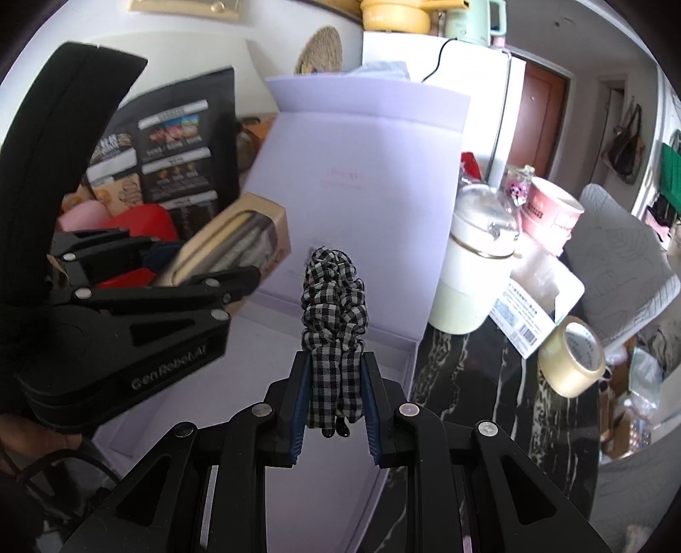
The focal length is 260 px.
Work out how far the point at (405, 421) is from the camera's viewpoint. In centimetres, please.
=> I'd estimate 6.9 centimetres.
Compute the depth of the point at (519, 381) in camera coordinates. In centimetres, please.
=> It's roughly 24.2 centimetres from the lens.
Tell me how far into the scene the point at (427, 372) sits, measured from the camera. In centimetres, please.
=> I'd say 25.8 centimetres.
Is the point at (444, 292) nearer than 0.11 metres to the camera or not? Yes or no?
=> No.
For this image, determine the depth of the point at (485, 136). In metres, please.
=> Approximately 0.594 metres.
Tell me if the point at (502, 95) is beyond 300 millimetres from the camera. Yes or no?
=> Yes.
